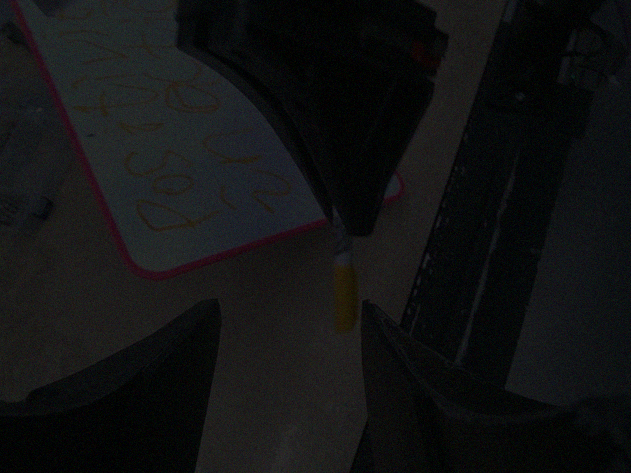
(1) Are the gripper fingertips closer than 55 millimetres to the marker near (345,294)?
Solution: no
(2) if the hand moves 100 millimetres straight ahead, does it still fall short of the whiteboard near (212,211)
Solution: yes
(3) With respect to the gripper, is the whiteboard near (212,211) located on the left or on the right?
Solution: To grasp the whiteboard near (212,211), the jaws have to slide left.
